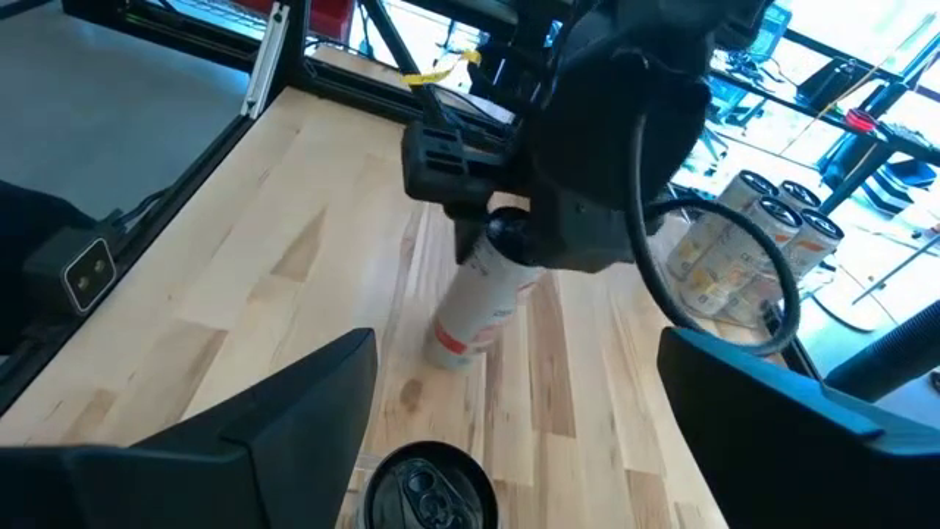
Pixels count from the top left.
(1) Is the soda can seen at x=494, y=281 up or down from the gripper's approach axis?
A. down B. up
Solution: A
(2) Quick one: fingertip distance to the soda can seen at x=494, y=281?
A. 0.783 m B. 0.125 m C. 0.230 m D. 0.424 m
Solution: C
